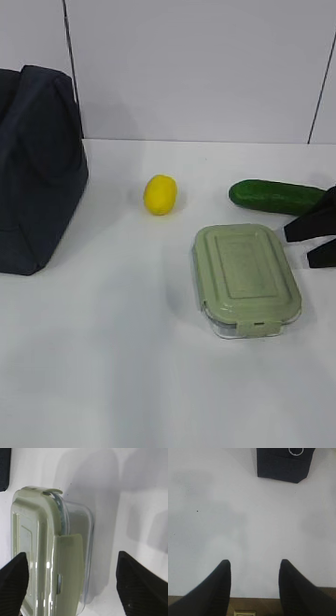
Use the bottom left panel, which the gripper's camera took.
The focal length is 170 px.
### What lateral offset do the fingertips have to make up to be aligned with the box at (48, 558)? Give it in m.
left 0.018 m

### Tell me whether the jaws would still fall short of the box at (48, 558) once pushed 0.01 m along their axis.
yep

